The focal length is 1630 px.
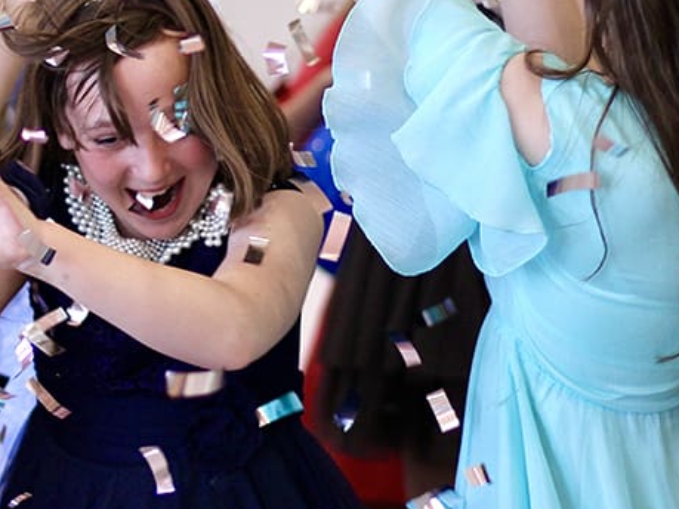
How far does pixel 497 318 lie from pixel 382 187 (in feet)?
0.61

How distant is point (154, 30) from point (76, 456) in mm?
448

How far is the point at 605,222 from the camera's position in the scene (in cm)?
144

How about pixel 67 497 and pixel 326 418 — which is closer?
pixel 67 497

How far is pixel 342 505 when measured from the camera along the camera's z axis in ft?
5.79

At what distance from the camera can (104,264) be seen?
150 cm

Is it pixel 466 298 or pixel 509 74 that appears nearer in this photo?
pixel 509 74

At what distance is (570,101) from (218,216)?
427 mm

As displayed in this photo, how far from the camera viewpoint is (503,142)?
1437 mm

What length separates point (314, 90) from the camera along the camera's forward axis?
2439 mm

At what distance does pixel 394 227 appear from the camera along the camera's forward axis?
61.0 inches

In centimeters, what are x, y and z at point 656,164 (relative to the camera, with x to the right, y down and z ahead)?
(27, -8, 143)

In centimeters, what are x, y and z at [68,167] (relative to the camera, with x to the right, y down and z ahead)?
(-29, -9, 171)

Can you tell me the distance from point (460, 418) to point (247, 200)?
75 centimetres

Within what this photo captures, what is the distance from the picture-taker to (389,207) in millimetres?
1550

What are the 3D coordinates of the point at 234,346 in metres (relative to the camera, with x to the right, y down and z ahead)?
(-0.10, 0.09, 1.56)

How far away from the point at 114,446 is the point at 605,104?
61 centimetres

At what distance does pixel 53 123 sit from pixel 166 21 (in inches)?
6.3

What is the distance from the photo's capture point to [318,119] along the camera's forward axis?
2.45 m

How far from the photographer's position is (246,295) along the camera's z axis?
1586mm

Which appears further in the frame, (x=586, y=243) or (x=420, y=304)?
(x=420, y=304)
